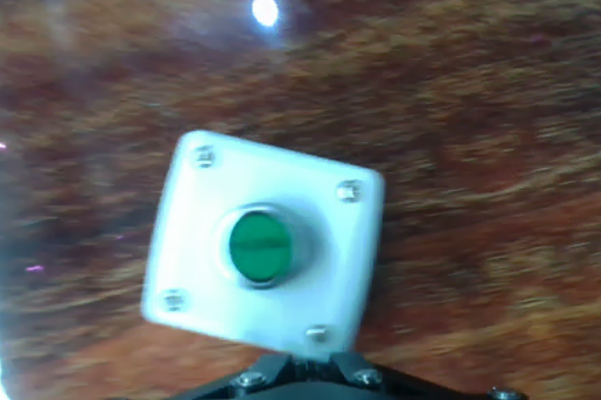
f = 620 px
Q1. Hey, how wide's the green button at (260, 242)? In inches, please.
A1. Around 0.8 in across.

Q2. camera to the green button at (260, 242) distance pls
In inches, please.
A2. About 8.1 in from the camera.

